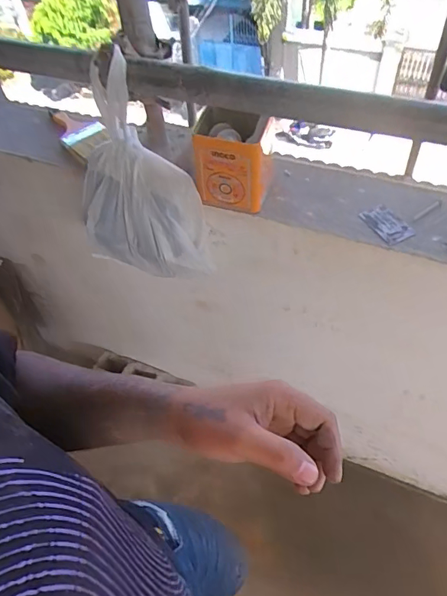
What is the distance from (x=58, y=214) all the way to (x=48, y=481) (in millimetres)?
929

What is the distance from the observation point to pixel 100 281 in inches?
54.32

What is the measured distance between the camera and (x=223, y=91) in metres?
0.62

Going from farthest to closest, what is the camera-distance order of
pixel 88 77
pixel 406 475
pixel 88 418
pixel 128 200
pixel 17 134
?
pixel 406 475
pixel 17 134
pixel 128 200
pixel 88 77
pixel 88 418

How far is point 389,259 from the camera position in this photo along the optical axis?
739mm

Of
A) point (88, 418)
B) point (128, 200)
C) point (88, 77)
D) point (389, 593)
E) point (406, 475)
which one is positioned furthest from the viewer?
point (406, 475)

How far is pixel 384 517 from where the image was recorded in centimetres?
132.3

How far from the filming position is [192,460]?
147.3 cm

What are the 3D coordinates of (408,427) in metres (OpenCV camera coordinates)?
(0.457, 0.320, 1.126)

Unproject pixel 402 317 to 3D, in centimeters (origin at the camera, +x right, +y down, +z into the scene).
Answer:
(33.0, 3.7, 84.1)

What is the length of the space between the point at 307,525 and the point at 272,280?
33.89 inches

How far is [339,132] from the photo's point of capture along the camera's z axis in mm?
1100

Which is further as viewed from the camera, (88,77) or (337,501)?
(337,501)

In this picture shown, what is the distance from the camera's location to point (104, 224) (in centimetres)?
86.9

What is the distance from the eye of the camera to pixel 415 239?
74.1 centimetres

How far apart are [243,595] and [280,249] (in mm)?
1026

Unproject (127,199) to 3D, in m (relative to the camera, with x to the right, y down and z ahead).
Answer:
(-0.168, -0.172, 0.798)

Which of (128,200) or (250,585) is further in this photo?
(250,585)

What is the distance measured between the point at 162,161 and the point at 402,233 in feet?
1.37

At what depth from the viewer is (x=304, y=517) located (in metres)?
1.37

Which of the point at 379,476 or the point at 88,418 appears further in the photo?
the point at 379,476

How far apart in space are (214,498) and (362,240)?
102.6 cm

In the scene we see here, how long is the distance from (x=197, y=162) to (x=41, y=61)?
343 mm
